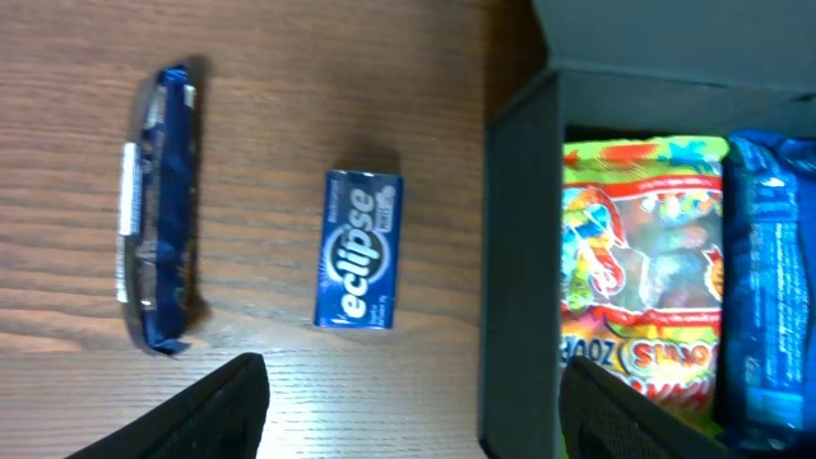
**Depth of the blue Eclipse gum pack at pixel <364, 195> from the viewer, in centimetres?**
About 20.3 cm from the camera.

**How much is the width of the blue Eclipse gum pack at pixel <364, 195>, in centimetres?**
3.8 cm

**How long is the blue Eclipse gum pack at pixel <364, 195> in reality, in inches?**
Approximately 3.0 in.

